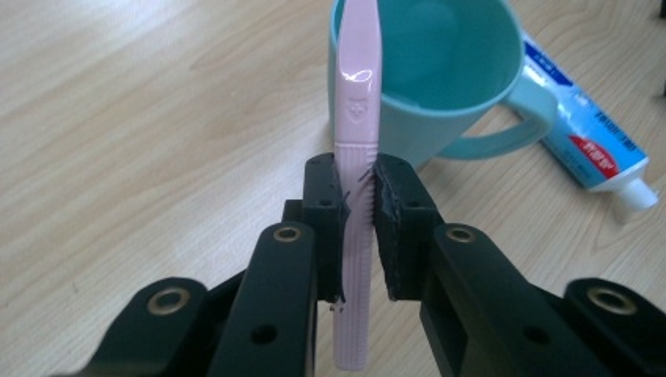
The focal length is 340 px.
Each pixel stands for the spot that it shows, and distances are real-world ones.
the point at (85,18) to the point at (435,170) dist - 28.3 centimeters
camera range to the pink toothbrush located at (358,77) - 8.7 centimeters
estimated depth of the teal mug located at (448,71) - 20.6 centimeters
